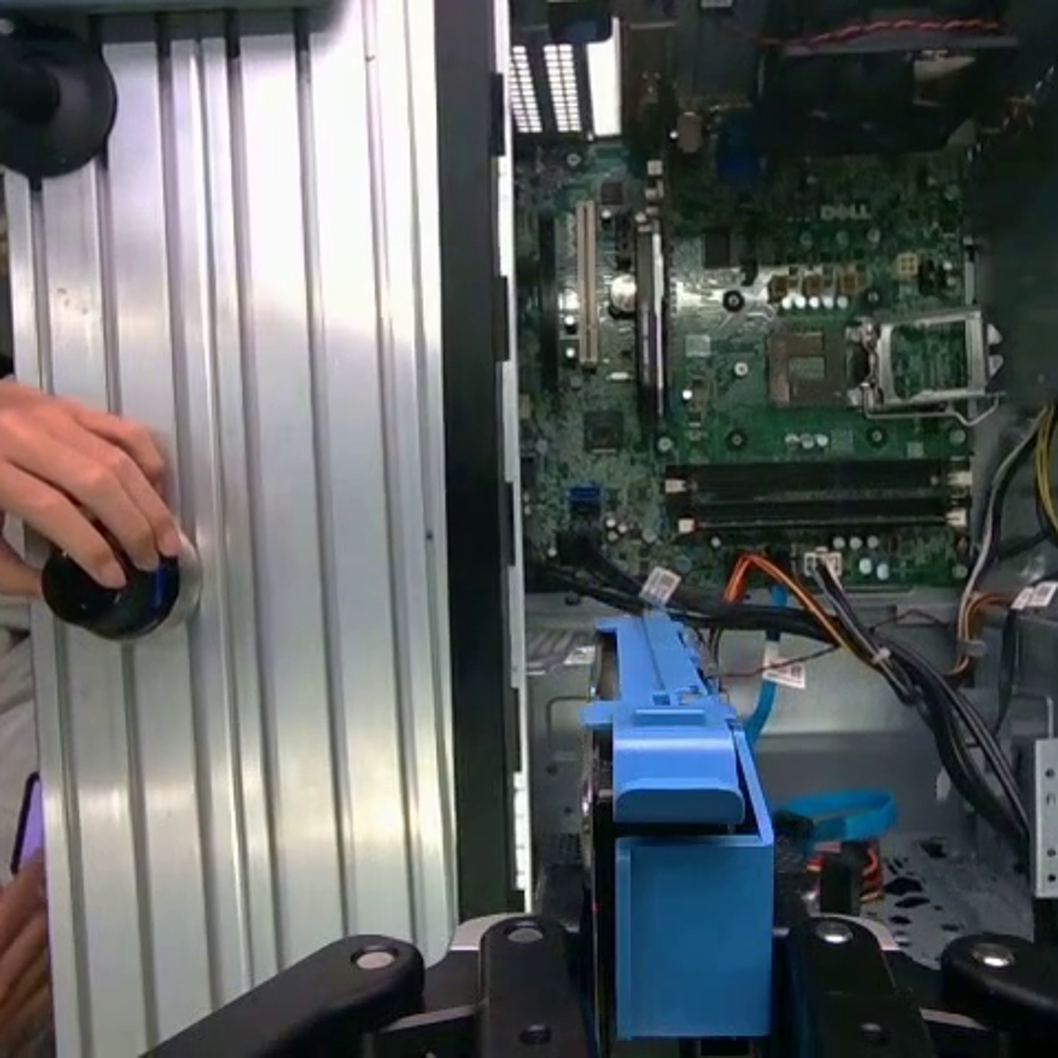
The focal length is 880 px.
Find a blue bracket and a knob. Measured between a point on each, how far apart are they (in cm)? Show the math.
Blue bracket: pixel (693, 887), depth ≈ 11.7 cm
Knob: pixel (155, 600), depth ≈ 46.7 cm
Offset in the image plane ≈ 25.5 cm
Depth offset = 46.7 − 11.7 = 35.0 cm
Total distance = √(offset in the image plane² + depth offset²) = √(25.5² + 35.0²) = 43.3 cm
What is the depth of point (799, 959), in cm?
10.8
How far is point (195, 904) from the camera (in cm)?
50.1
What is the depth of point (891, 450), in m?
0.467
